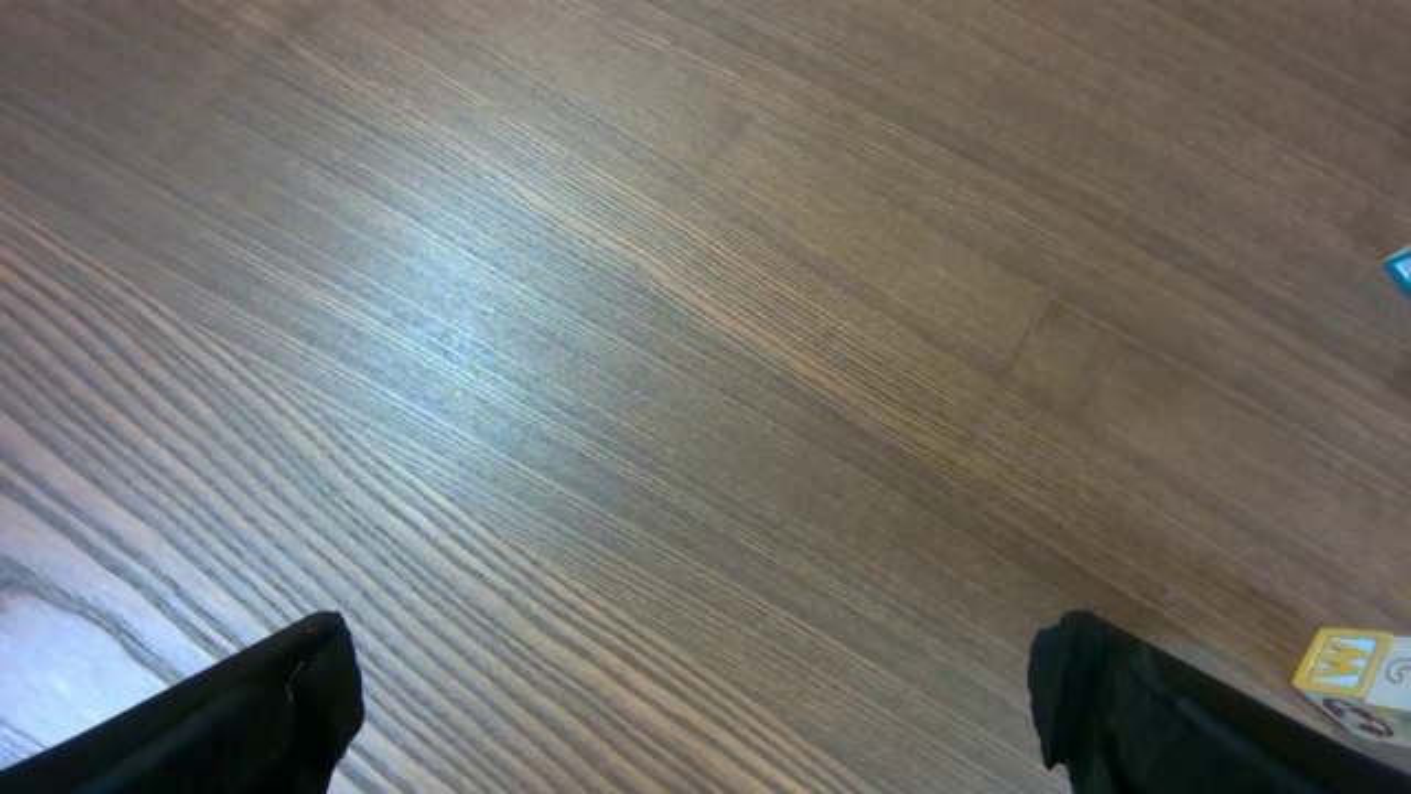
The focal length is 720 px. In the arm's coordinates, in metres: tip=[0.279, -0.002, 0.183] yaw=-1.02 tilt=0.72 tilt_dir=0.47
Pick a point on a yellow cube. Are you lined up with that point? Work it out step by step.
Yellow cube: pixel (1354, 671)
Going straight down, the gripper lands at: (666, 612)
Gap right in the image ≈ 0.265 m
Gap up in the image ≈ -0.020 m
Image right, in the arm's axes = (cos(yaw), sin(yaw)) = (cos(-1.02), sin(-1.02)) = (0.523, -0.852)
Image up, in the arm's axes = (-sin(yaw), cos(yaw)) = (0.852, 0.523)
Move = gap right · image right + gap up · image up = 0.265 · (0.523, -0.852) + (-0.020) · (0.852, 0.523) = (0.122, -0.236) m
Goal = tip + move = (0.279, -0.002) + (0.122, -0.236) = (0.401, -0.238) m
Distance to move = √(0.122² + (-0.236)²) = 0.266 m
Lined up (within 0.02 m)? 0.266 ≥ 0.02, so no
